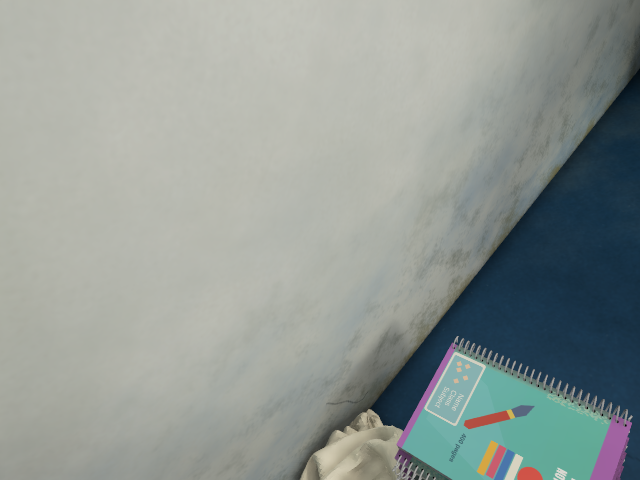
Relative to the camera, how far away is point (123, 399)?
1.812 feet

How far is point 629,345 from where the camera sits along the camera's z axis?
0.963 m

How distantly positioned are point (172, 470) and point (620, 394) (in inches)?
32.35

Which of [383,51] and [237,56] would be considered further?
[383,51]

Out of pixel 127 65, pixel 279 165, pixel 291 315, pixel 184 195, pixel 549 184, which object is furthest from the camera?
pixel 549 184

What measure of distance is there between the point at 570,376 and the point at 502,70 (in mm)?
616

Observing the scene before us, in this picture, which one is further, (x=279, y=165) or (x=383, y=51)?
(x=383, y=51)

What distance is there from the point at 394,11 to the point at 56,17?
40.2 cm

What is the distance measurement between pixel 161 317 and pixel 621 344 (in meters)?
0.909

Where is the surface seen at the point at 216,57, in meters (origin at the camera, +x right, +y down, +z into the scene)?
(-0.100, -0.177, 0.462)

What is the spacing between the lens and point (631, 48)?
1.293 meters

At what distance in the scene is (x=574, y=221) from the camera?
3.856 ft

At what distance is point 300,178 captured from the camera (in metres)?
0.609

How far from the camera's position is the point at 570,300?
1.057 meters

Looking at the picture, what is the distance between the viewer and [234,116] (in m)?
0.503

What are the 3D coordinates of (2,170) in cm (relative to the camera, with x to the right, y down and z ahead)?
(-24.9, -5.5, 37.4)

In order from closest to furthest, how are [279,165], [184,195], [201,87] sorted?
[201,87], [184,195], [279,165]

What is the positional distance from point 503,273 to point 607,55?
60.8 centimetres

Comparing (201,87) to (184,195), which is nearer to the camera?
(201,87)

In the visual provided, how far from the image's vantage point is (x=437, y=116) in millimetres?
770

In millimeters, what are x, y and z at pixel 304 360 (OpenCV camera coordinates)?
(-26, 199, 786)

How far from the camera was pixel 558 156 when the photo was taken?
123.5 centimetres

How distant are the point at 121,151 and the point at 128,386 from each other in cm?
27.8
